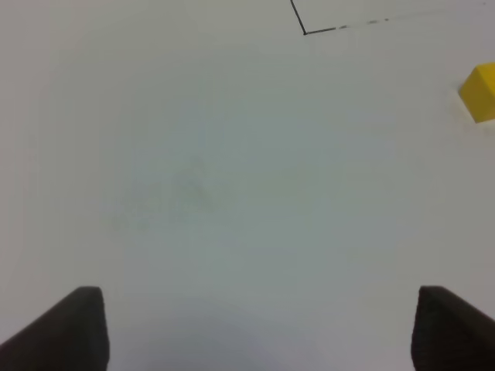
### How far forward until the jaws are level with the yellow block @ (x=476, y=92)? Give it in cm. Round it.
33 cm

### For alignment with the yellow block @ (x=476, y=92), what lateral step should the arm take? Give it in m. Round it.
0.20 m to the right

